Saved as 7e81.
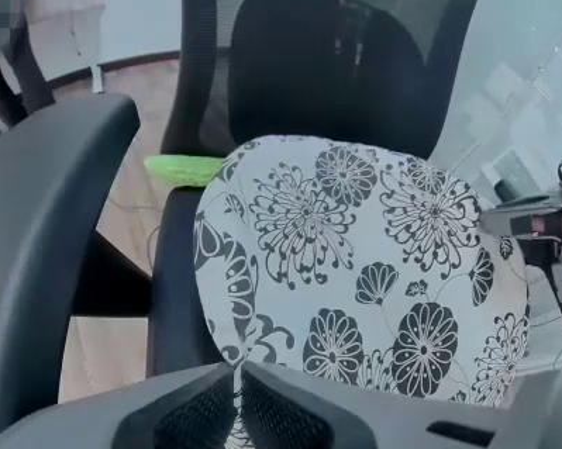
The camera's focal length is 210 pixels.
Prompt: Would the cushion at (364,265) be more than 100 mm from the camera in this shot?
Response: yes

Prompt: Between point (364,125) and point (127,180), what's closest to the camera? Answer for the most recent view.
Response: Point (364,125), by the look of it.

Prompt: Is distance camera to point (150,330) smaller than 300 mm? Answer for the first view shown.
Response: yes

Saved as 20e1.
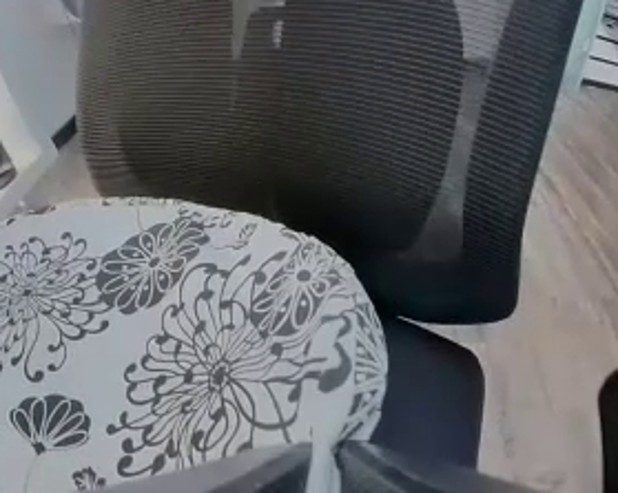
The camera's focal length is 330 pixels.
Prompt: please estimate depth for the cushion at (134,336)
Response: Estimated at 191 mm.

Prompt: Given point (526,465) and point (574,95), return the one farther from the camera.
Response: Point (574,95), it's more distant.

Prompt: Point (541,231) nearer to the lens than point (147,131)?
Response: no

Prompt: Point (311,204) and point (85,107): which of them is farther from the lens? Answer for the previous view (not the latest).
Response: I'd go with point (311,204).

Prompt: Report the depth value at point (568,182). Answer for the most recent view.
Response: Estimated at 1159 mm.

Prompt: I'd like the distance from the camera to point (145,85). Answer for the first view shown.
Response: Estimated at 1243 mm.

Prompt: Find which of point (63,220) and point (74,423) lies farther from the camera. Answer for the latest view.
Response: That's point (63,220).

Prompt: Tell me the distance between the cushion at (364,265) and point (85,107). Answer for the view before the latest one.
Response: Approximately 244 mm.

